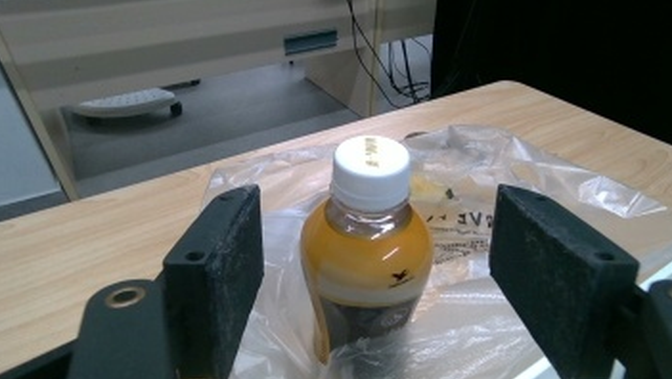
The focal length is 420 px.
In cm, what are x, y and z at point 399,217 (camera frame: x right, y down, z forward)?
(2.5, 1.1, 16.4)

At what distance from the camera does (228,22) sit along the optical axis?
132.3 cm

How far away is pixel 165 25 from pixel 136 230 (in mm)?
1068

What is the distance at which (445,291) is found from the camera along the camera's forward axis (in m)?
0.185

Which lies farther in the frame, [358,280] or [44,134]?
[44,134]

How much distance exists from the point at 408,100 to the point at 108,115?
1284 millimetres

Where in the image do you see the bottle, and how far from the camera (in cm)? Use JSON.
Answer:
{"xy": [368, 249], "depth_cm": 16.2}

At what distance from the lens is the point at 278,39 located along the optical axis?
1.443 m

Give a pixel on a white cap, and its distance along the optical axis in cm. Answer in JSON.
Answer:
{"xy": [368, 167], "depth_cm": 15.2}

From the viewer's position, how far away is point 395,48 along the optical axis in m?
1.766

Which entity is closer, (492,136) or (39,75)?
(492,136)

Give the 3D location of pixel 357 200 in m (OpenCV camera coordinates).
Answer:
(0.008, 0.004, 0.156)

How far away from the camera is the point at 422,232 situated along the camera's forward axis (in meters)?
0.173

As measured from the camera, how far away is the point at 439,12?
144.1cm

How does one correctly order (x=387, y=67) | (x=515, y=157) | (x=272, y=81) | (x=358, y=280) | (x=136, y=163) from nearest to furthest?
(x=358, y=280) → (x=515, y=157) → (x=136, y=163) → (x=387, y=67) → (x=272, y=81)

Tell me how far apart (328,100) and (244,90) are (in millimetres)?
434

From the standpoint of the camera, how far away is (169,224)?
374mm

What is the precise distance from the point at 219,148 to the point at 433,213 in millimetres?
1394

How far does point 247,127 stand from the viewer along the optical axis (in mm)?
1762
